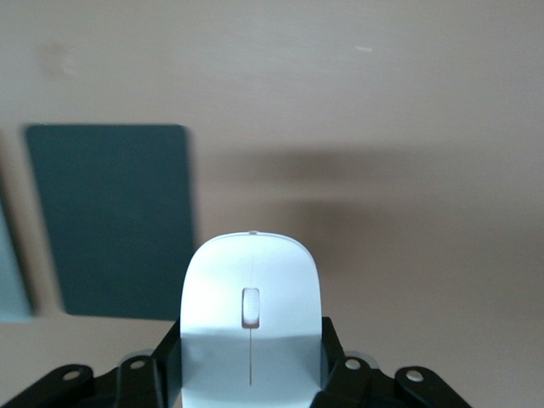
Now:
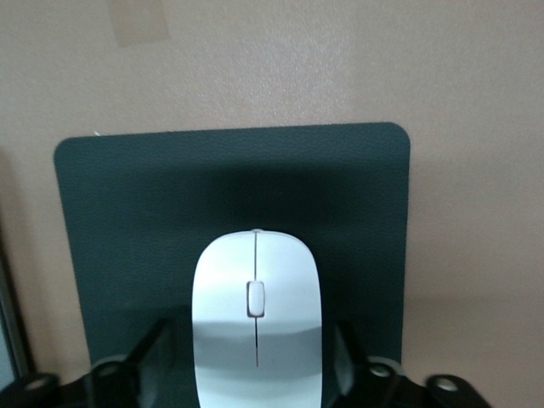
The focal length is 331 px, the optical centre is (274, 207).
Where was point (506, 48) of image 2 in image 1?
[232, 90]
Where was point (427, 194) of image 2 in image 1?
[203, 160]
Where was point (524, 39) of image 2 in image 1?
[240, 86]
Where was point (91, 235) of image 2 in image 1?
[44, 173]
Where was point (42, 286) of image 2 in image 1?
[22, 198]
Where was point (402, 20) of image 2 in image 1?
[181, 74]
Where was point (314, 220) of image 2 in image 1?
[148, 171]
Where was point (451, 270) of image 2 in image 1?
[220, 201]
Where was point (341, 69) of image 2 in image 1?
[155, 96]
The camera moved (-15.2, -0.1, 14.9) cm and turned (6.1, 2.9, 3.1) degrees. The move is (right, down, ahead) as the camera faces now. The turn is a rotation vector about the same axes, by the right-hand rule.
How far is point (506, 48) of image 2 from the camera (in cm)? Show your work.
In image 1: (232, 90)
Lens distortion: small
Without the rotation = (232, 90) rotated by (-6.1, -2.9, -3.1) degrees = (211, 130)
Shift in x = 211 − 506 = -295 px
Pixels from centre = 211 − 274 = -63 px
Depth = (focal length × move right − pixels from centre × move ahead) / shift = (331 × (-15.2) − (-63) × 14.9) / (-295) = (-5031.2 − (-938.7)) / (-295) = -4092.5 / (-295) = 13.9 cm
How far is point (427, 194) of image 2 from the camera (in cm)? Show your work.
In image 1: (203, 160)
Lens distortion: small
Without the rotation = (203, 160) rotated by (-6.1, -2.9, -3.1) degrees = (184, 200)
Shift in x = 184 − 427 = -243 px
Pixels from centre = 184 − 274 = -90 px
Depth = (focal length × move right − pixels from centre × move ahead) / shift = (331 × (-15.2) − (-90) × 14.9) / (-243) = (-5031.2 − (-1341)) / (-243) = -3690.2 / (-243) = 15.2 cm
